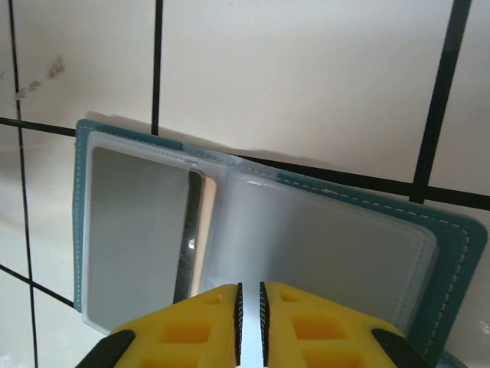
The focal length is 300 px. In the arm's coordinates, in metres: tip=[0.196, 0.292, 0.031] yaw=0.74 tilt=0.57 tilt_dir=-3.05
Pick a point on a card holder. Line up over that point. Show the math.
Card holder: at (278, 225)
Spot straight below the gripper: (271, 279)
Offset right in the image ≈ 0.003 m
Offset up in the image ≈ 0.019 m
Image right, in the arm's axes = (cos(yaw), sin(yaw)) = (cos(0.74), sin(0.74)) = (0.738, 0.674)
Image up, in the arm's axes = (-sin(yaw), cos(yaw)) = (-0.674, 0.738)
Move = offset right × image right + offset up × image up = 0.003 × (0.738, 0.674) + 0.019 × (-0.674, 0.738) = (-0.011, 0.016) m
Target = tip + move = (0.196, 0.292) + (-0.011, 0.016) = (0.185, 0.308) m
Length of the move = √((-0.011)² + 0.016²) = 0.019 m
Lined up to begin with (within 0.02 m)? 0.019 < 0.02, so yes
